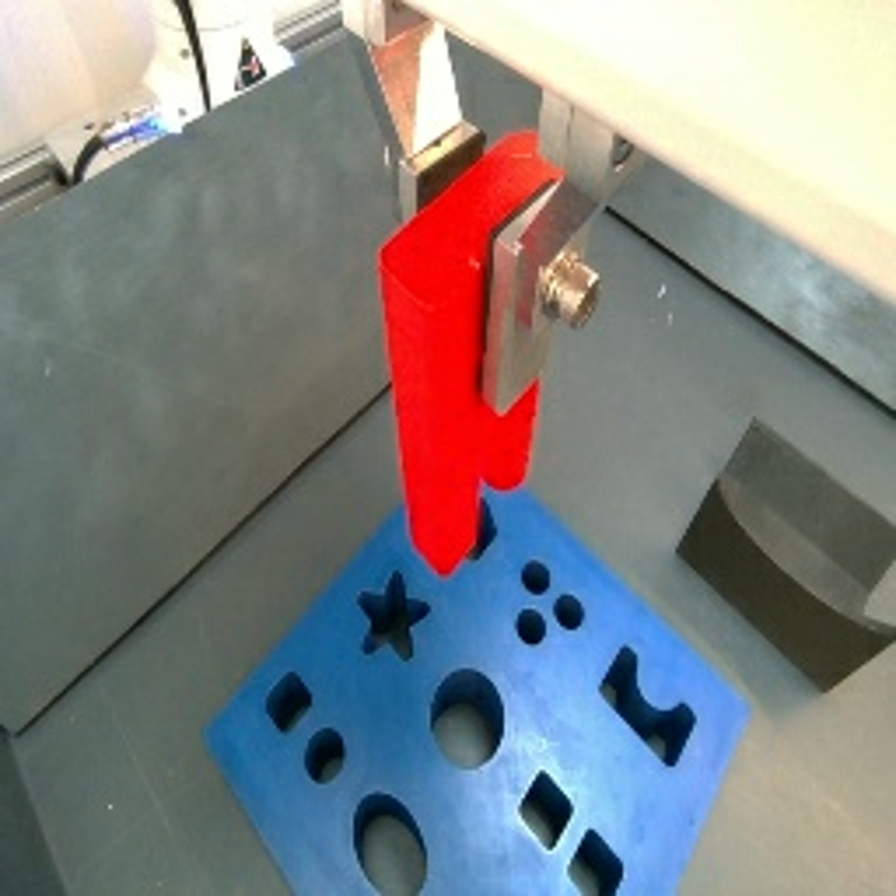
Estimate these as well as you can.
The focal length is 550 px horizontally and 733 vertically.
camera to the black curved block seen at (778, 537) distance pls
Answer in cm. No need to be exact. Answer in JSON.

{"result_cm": 42}

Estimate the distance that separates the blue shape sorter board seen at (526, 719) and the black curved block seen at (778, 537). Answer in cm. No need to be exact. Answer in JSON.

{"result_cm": 25}

